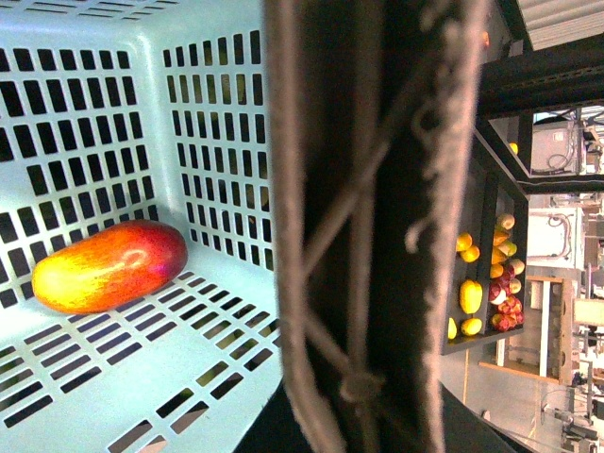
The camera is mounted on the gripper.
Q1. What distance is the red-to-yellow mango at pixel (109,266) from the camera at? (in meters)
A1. 0.272

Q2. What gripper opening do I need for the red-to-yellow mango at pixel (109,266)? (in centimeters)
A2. 5.7

